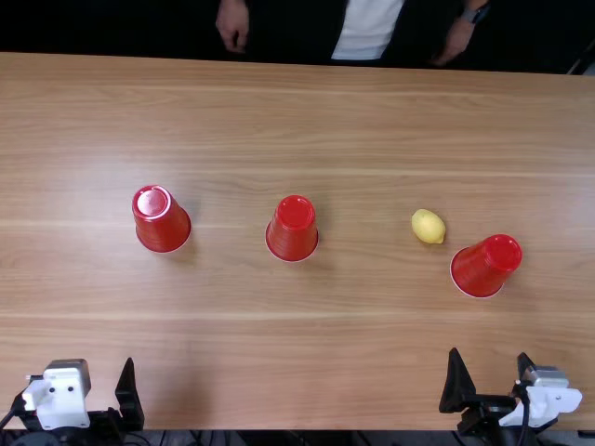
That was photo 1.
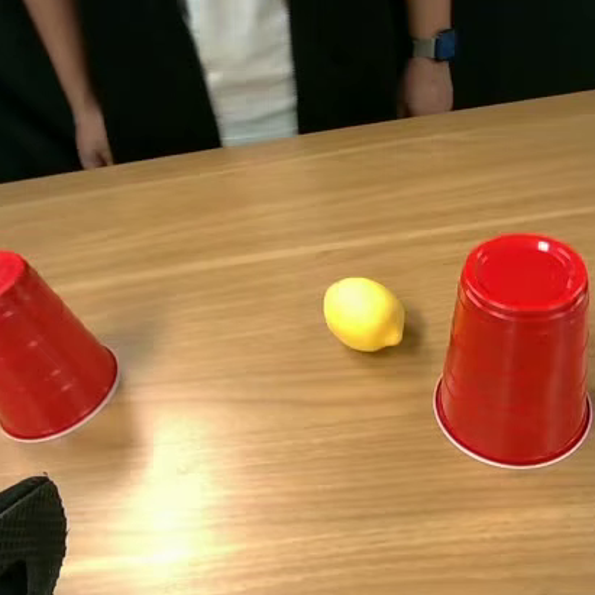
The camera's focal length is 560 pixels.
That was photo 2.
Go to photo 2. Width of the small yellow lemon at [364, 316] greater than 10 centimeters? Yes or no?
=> No.
